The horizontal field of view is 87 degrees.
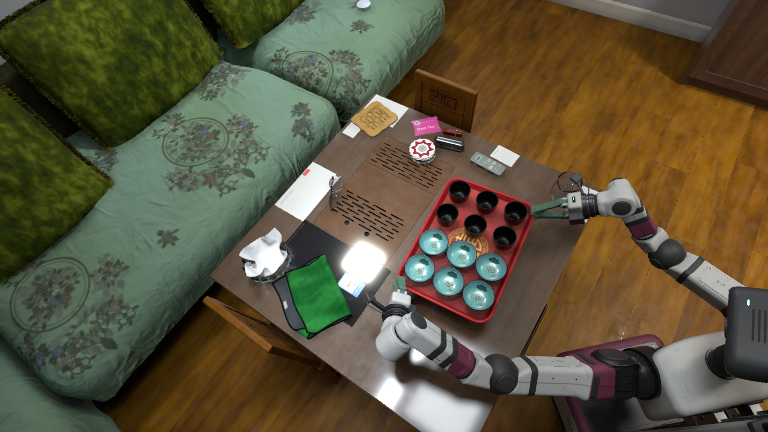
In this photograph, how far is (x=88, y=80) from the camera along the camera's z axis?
5.205 feet

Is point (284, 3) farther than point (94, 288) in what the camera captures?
Yes

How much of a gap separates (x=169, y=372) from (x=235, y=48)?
1.62m

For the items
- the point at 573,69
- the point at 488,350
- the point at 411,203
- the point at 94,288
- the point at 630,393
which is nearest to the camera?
the point at 630,393

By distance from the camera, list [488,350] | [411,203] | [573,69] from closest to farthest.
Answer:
[488,350], [411,203], [573,69]

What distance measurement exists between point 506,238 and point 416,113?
63.3cm

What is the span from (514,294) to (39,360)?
1535 millimetres

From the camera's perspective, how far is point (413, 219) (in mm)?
1301

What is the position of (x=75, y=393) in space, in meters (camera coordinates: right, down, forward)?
(-1.023, 0.589, 1.356)

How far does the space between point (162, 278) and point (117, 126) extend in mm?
731

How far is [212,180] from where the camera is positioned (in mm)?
1630

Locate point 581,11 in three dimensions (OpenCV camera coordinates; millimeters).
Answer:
(1289, -1334, 2668)

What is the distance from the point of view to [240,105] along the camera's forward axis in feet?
6.03

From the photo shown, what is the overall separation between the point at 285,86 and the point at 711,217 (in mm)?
2041

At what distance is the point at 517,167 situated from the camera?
136.4 cm

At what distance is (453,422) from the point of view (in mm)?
1005

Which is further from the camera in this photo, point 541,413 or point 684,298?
point 684,298

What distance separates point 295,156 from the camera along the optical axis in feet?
5.71

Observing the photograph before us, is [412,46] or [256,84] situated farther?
[412,46]

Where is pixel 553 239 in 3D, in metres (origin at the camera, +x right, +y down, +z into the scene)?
(0.507, 0.070, 1.223)

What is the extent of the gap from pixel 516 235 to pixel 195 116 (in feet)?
4.89

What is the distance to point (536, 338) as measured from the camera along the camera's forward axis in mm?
1674

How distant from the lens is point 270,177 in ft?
5.51
